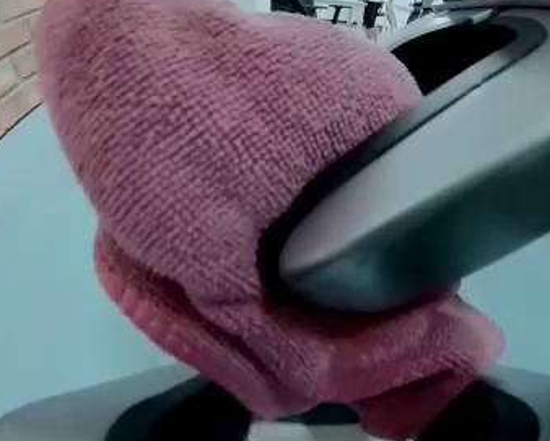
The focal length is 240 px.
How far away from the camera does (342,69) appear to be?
0.041 meters

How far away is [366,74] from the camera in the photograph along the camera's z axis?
43 millimetres

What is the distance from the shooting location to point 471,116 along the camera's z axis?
0.112 ft

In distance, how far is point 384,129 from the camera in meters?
0.045

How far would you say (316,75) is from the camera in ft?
0.128
